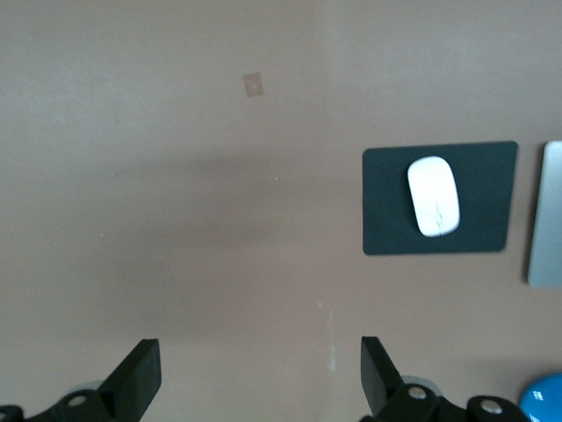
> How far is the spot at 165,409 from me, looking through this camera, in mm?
672
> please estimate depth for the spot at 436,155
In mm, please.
462
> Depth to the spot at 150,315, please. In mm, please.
600
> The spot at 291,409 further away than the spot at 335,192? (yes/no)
Yes.
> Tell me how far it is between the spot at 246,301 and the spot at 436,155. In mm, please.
370
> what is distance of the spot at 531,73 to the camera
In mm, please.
417
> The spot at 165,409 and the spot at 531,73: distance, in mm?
821
